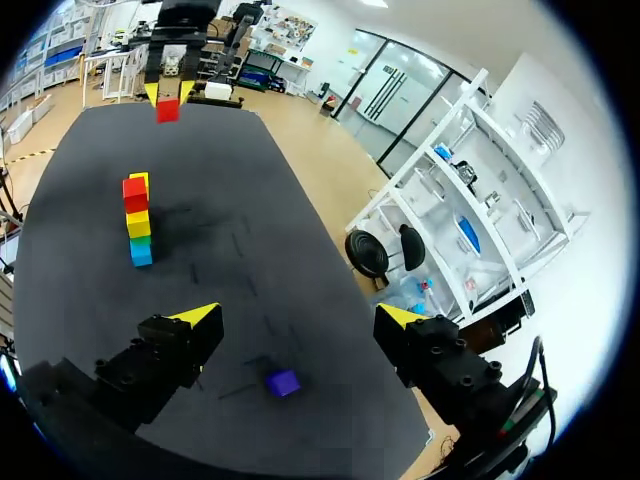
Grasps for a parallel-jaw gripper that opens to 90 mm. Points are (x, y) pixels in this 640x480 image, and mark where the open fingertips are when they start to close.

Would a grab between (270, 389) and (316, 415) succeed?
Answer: No

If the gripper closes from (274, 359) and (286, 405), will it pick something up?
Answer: Yes

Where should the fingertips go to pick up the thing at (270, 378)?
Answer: [[254, 367], [303, 395]]

